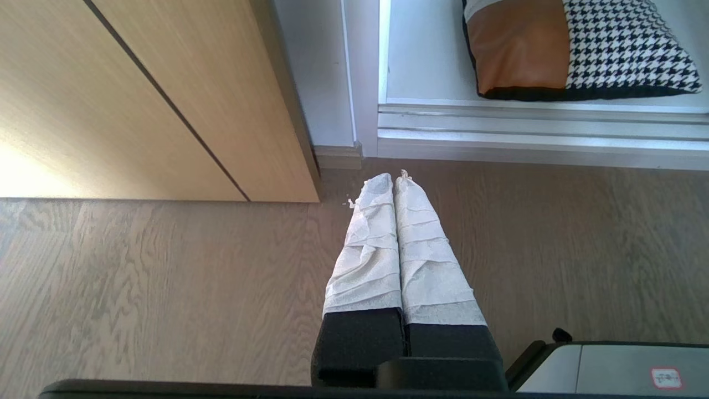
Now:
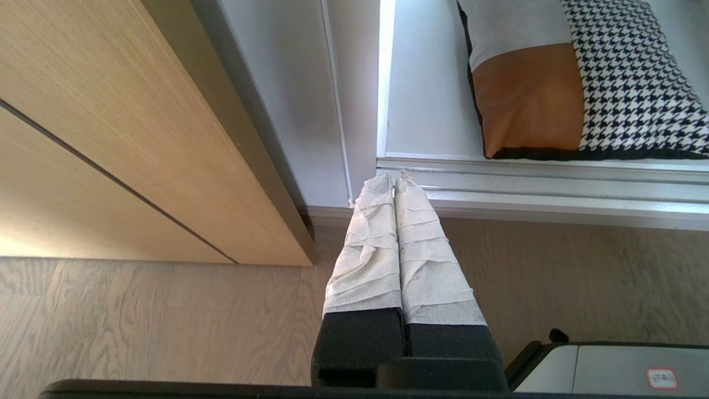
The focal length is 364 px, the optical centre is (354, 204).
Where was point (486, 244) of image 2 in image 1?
[481, 183]
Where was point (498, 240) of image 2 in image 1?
[492, 179]
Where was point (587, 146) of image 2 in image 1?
[573, 84]
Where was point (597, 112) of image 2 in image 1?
[581, 51]
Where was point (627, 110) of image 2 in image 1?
[609, 48]
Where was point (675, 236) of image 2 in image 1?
[657, 174]
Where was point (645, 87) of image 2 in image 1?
[625, 28]
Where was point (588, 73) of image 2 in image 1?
[573, 16]
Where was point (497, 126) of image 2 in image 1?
[489, 66]
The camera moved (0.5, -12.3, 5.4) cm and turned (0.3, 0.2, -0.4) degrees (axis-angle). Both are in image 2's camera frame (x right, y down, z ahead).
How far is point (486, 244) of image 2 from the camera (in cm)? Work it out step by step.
In image 1: (481, 183)
Lens distortion: small
Without the rotation = (481, 183) rotated by (-0.3, -0.2, 0.4) degrees = (480, 186)
Disparity in y = 186 - 244 = -58 px
Pixels from centre = 186 - 204 = -18 px
Depth = (focal length * move down - pixels from centre * move ahead) / disparity = (364 * (-12.3) - (-18) * 5.4) / (-58) = (-4477.2 - (-97.2)) / (-58) = -4380 / (-58) = 75.5 cm
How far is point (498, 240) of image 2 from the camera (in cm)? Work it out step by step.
In image 1: (492, 179)
Lens distortion: small
Without the rotation = (492, 179) rotated by (-0.3, -0.2, 0.4) degrees = (491, 182)
Disparity in y = 182 - 240 = -58 px
Pixels from centre = 182 - 204 = -22 px
Depth = (focal length * move down - pixels from centre * move ahead) / disparity = (364 * (-12.3) - (-22) * 5.4) / (-58) = (-4477.2 - (-118.8)) / (-58) = -4358.4 / (-58) = 75.1 cm
